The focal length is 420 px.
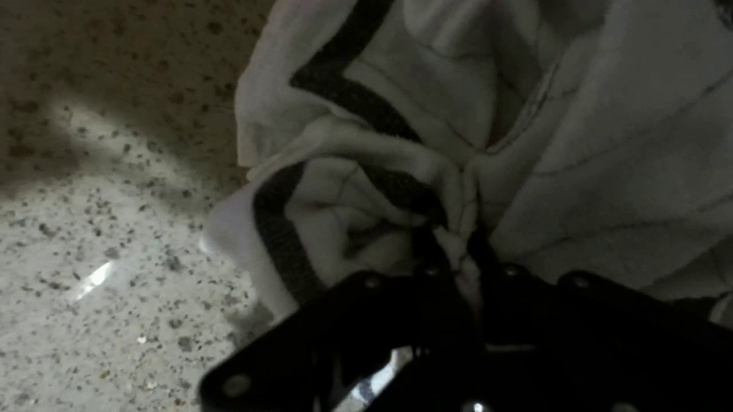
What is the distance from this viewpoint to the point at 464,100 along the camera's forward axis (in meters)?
0.14

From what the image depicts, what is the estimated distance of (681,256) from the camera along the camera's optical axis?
125 mm

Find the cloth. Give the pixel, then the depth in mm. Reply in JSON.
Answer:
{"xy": [366, 114], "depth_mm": 141}

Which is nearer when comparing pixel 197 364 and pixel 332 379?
pixel 332 379

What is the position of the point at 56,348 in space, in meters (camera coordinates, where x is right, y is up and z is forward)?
(-0.168, -0.076, 0.226)

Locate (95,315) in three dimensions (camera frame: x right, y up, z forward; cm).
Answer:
(-14.1, -5.6, 21.7)

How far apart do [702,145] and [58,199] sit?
25.0 cm

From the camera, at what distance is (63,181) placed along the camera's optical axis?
193mm

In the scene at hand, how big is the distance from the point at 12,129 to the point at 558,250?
0.752 feet

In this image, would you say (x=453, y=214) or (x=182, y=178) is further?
(x=182, y=178)

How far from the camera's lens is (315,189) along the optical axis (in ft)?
0.45

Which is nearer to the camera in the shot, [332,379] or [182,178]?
[332,379]

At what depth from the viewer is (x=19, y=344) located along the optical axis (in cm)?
22.7

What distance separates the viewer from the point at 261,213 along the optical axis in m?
0.13

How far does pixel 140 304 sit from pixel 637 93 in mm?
228

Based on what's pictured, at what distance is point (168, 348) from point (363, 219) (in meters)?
0.15

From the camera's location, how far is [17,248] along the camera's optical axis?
206 mm

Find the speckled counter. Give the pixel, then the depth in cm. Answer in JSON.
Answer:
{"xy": [86, 286], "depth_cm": 21.1}

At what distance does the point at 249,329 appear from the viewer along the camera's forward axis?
0.715 feet
